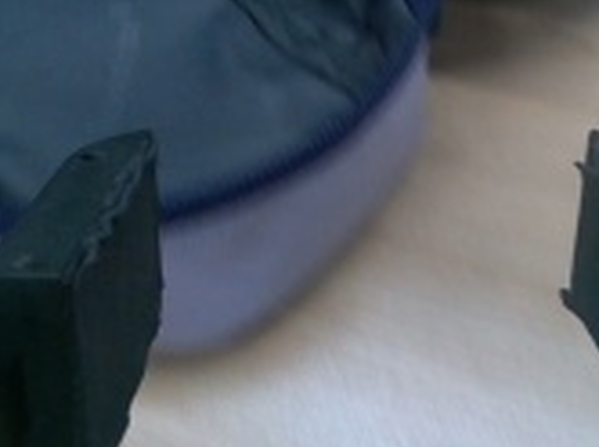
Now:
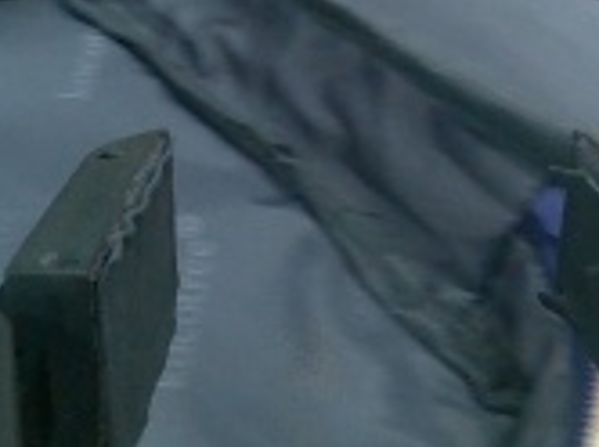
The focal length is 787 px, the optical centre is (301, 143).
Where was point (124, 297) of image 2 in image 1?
on the gripper
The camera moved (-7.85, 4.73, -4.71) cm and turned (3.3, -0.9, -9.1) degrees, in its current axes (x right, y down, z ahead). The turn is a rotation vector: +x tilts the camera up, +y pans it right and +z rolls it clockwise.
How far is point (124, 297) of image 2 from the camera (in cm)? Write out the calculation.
Same point in image 1: it moves with the camera, so can't triangulate
Depth ≈ 7.8 cm
